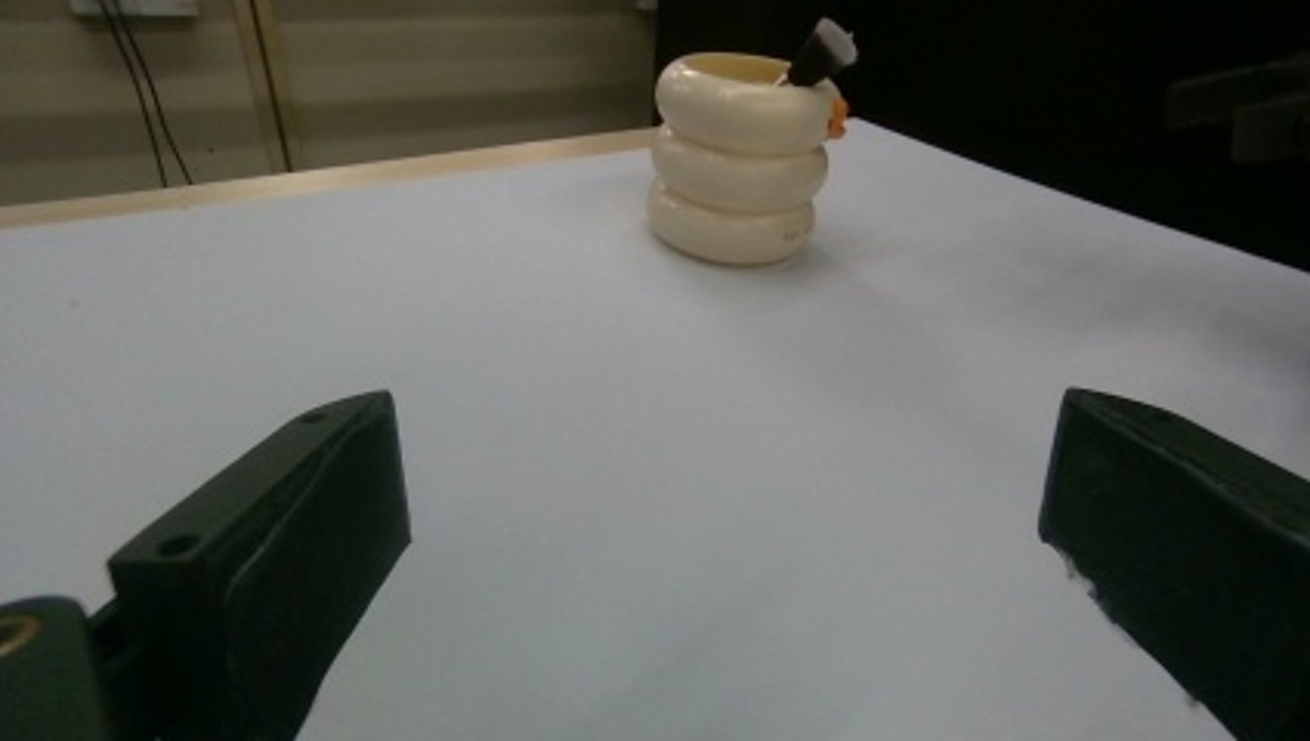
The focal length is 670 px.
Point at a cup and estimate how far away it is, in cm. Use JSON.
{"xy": [739, 159], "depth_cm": 35.1}
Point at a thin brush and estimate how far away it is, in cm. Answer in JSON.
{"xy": [829, 54], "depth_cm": 32.7}
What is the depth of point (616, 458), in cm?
24.9
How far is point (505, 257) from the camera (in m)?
0.370
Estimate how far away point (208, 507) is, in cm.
6.3
